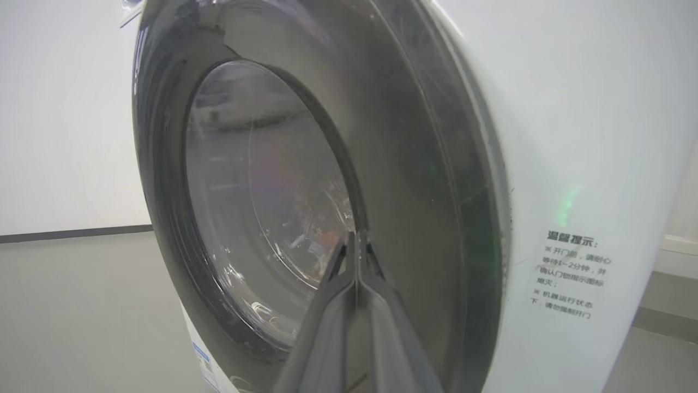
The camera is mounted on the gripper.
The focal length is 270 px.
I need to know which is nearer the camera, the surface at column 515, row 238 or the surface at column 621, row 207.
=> The surface at column 621, row 207.
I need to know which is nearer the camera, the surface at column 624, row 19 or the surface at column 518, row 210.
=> The surface at column 624, row 19.
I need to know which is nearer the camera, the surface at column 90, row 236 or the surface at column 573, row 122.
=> The surface at column 573, row 122.
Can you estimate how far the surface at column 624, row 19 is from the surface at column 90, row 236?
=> 189.7 cm.
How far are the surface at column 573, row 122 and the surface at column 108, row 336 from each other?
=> 101.3 cm.
